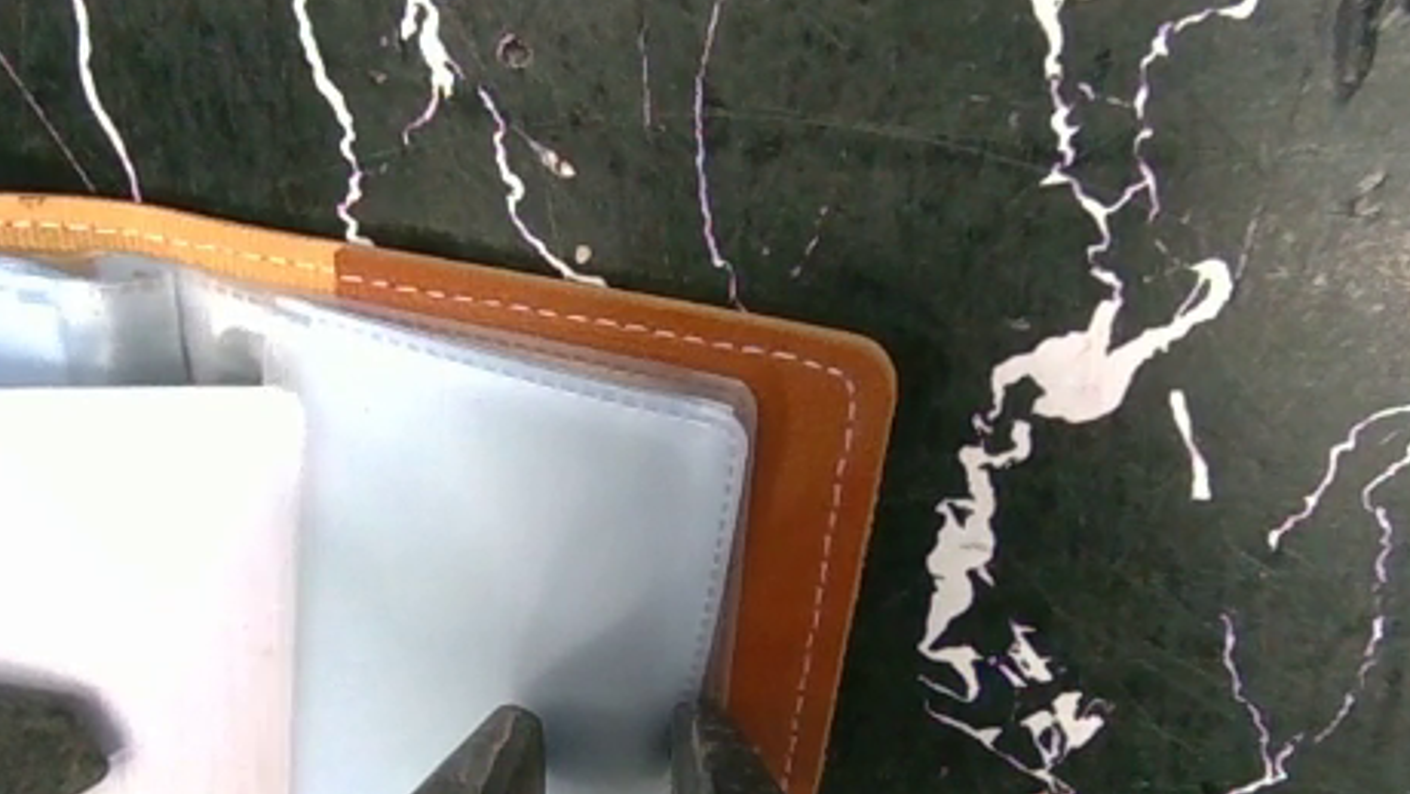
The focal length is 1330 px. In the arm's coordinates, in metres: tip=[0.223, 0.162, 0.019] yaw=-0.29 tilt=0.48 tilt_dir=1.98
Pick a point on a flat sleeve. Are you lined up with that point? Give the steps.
Flat sleeve: pixel (531, 565)
Going straight down, the gripper lands at: (602, 726)
Error right in the picture ≈ -0.008 m
Error up in the picture ≈ 0.020 m
Picture right, in the arm's axes = (cos(yaw), sin(yaw)) = (cos(-0.29), sin(-0.29)) = (0.958, -0.286)
Picture up, in the arm's axes = (-sin(yaw), cos(yaw)) = (0.286, 0.958)
Move = error right * picture right + error up * picture up = -0.008 * (0.958, -0.286) + 0.020 * (0.286, 0.958) = (-0.002, 0.021) m
Goal = tip + move = (0.223, 0.162) + (-0.002, 0.021) = (0.221, 0.183) m
Length of the move = sqrt((-0.002)^2 + 0.021^2) = 0.021 m
Lined up (within 0.02 m)? 0.021 >= 0.02, so no
